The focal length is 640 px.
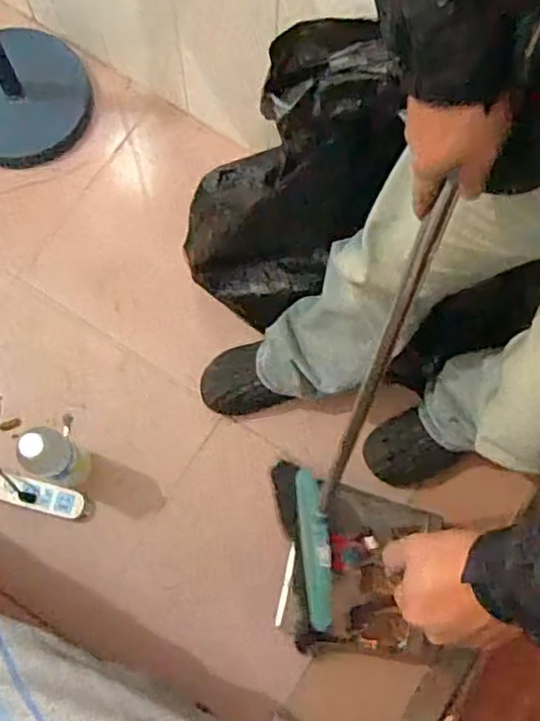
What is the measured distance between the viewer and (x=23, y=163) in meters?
1.287

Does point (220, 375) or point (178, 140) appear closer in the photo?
point (220, 375)

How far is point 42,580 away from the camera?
3.432ft

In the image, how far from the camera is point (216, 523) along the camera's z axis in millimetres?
1150

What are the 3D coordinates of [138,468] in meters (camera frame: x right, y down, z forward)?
(-0.241, 0.199, 1.154)

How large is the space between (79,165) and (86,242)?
0.514 ft

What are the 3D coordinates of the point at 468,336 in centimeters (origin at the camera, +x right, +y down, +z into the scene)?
(31.7, -3.5, 104.9)

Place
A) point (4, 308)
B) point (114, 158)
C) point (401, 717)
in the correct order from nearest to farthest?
point (401, 717) < point (4, 308) < point (114, 158)

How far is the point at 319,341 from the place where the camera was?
3.422 feet

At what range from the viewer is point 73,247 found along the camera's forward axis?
129.0 centimetres

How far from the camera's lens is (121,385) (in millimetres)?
1174

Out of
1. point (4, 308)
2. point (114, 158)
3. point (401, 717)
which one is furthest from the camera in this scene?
point (114, 158)

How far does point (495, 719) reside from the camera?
917 millimetres

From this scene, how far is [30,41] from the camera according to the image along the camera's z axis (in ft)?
4.311

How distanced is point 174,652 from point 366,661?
0.334 meters

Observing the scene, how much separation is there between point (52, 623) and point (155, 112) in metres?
1.000

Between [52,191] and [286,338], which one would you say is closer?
[286,338]

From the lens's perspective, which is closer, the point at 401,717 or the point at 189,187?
the point at 401,717

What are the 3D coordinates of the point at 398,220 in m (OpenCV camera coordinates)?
(0.141, -0.151, 0.735)

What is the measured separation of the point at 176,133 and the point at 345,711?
1.148 metres

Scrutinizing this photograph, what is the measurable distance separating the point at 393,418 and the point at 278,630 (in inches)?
16.99

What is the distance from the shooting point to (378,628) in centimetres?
107.9

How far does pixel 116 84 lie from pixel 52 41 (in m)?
0.139
